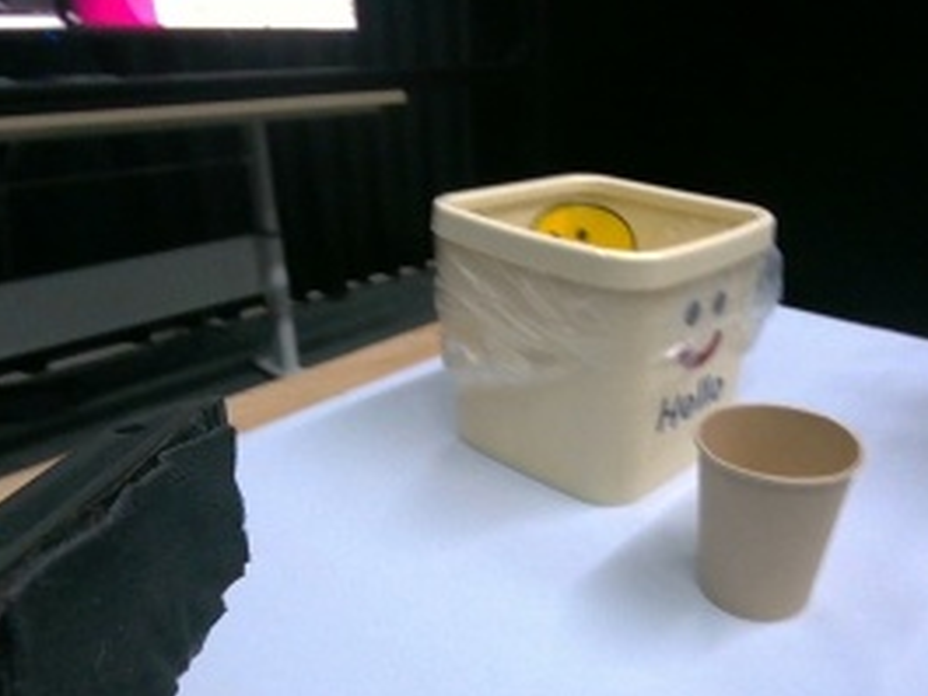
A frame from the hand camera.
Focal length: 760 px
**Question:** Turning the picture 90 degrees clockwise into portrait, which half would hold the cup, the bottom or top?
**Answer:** bottom

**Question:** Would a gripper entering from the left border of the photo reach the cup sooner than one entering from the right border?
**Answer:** no

